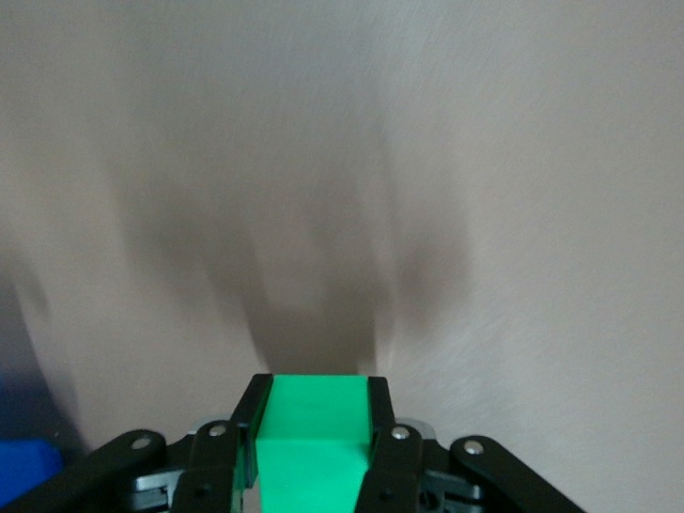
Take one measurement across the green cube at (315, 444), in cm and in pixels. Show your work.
True size ≈ 3.4 cm
Opposite edges: (252, 444), (371, 444)
Apparent size = 371 - 252 = 119 px
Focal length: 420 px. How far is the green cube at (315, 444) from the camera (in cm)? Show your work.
Depth = focal length × true size / apparent size = 420 × 3.4 / 119 = 12.0 cm
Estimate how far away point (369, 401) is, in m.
0.140
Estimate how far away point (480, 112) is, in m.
0.161
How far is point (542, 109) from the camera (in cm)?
15.7
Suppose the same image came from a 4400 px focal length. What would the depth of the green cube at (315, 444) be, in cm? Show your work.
Depth = focal length × true size / apparent size = 4400 × 3.4 / 119 = 125.7 cm
